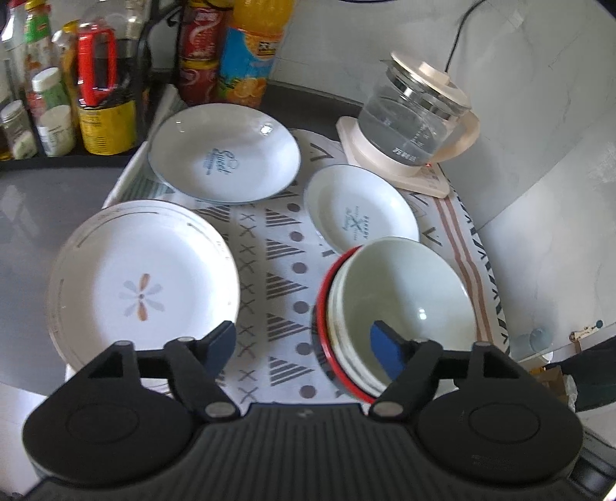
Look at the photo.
Would the patterned cloth at 277,247 be farther from the viewpoint than the spot at 476,189? Format: JSON -> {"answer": false}
If I'm looking through this camera, how far away is the spot at 186,97? Use cm. Format: JSON -> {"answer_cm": 37.3}
I want to know how far the spot at 97,132 is from the camera. Use cm. Format: JSON -> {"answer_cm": 25.4}
Need depth of the spot at 158,162 from the camera. Use cm. Format: JSON -> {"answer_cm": 30.6}
What's the z-distance of the spot at 223,54 from the camera? Use cm. Format: JSON -> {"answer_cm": 33.2}
distance camera the spot at 163,84
Use cm. Format: JSON -> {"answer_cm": 32.6}
